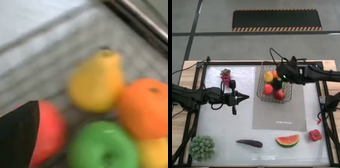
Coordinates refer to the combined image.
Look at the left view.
[INFO] depth to the green apple near 102,153 (mm): 236
[INFO] depth to the yellow pear near 97,80 (mm): 260
[INFO] depth to the spot at 52,26 (mm): 360
[INFO] depth to the spot at 133,135 (mm): 267
[INFO] depth to the spot at 93,120 (mm): 316
[INFO] depth to the spot at 145,91 (mm): 250
[INFO] the spot at 5,131 distance from lens (mm): 75
